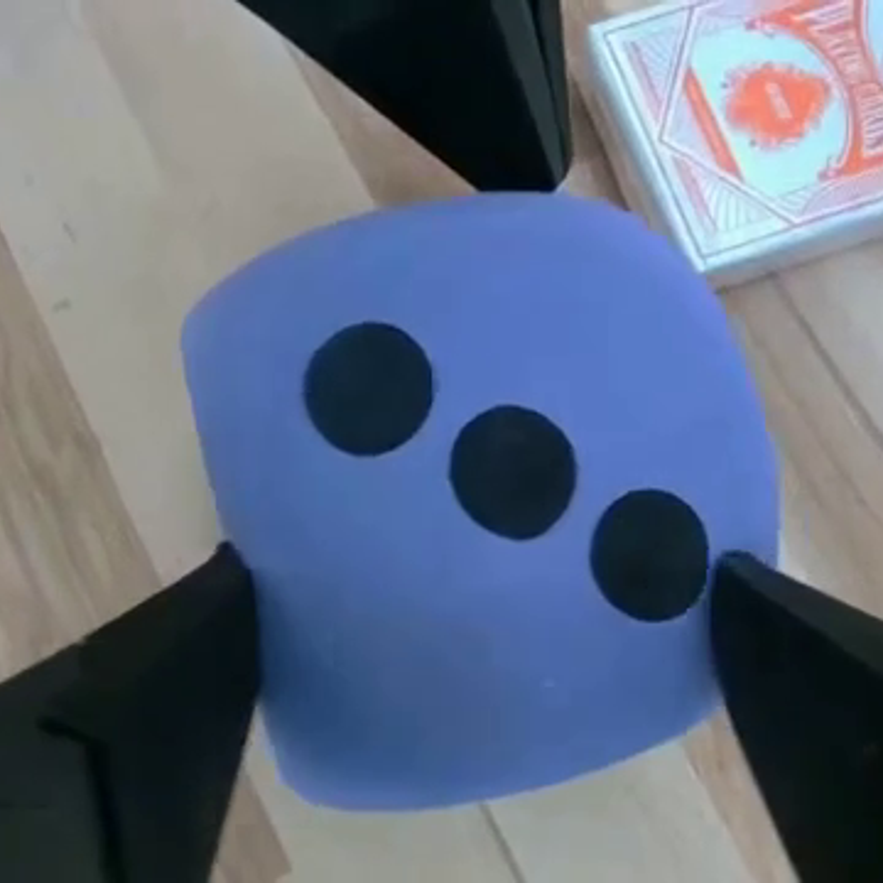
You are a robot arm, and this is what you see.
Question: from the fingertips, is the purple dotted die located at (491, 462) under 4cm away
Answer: Yes

